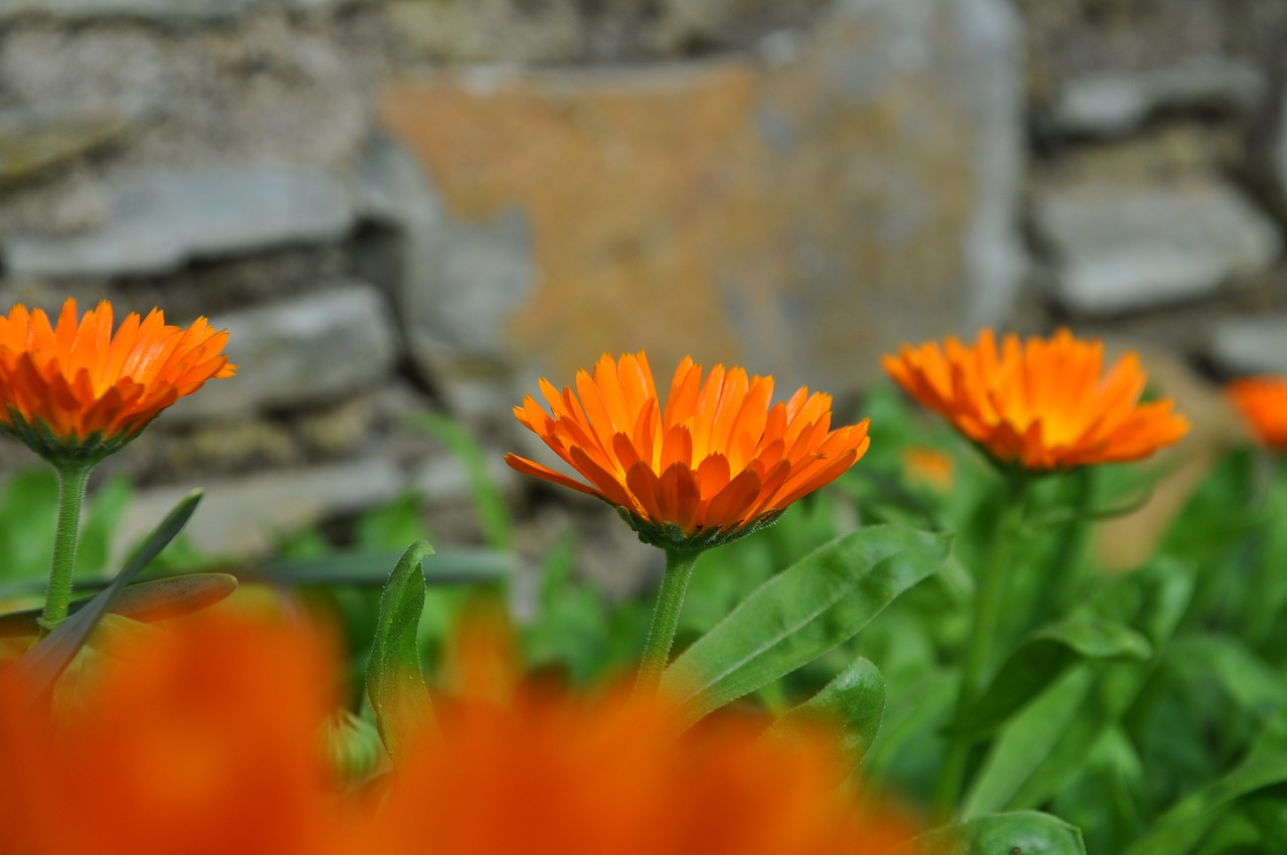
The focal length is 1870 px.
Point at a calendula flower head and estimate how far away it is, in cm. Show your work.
Location: (689, 447)
Edge pixels: (519, 418), (859, 458)
Span in the image = √((859 − 519)² + (458 − 418)²) = 342 px
Actual span ≈ 4.8 cm
Depth = focal length × actual span ÷ span in the image = 1870 × 4.8 ÷ 342 = 26.2 cm
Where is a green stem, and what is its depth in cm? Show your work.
Location: (981, 635)
Edge pixels: (942, 815), (1017, 473)
Span in the image = √((1017 − 942)² + (815 − 473)²) = 350 px
Actual span ≈ 6.8 cm
Depth = focal length × actual span ÷ span in the image = 1870 × 6.8 ÷ 350 = 36.3 cm
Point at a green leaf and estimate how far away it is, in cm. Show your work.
Location: (803, 613)
Edge pixels: (672, 695), (950, 536)
Span in the image = √((950 − 672)² + (695 − 536)²) = 320 px
Actual span ≈ 5.0 cm
Depth = focal length × actual span ÷ span in the image = 1870 × 5.0 ÷ 320 = 29.2 cm
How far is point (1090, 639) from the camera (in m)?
0.335
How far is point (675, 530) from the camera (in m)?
0.266
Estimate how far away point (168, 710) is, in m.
0.178
